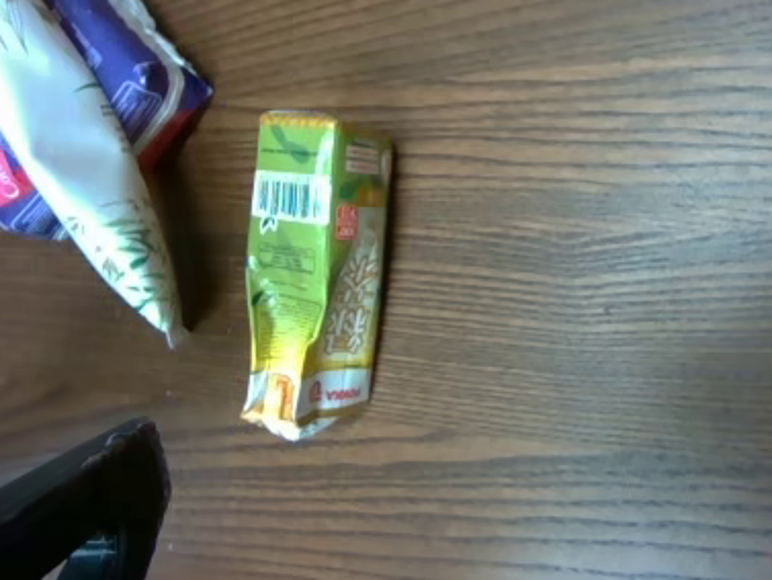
> Before the grasp: does the packet at x=322, y=160 fit within a 1 in grip aperture? Reply YES or NO.
NO
> Give an estimate of the overall length of the packet at x=322, y=160. Answer in inches.
It's about 5.4 in long.
> Give the depth of the packet at x=322, y=160 relative to the camera. Answer in inches.
Estimated at 10.7 in.
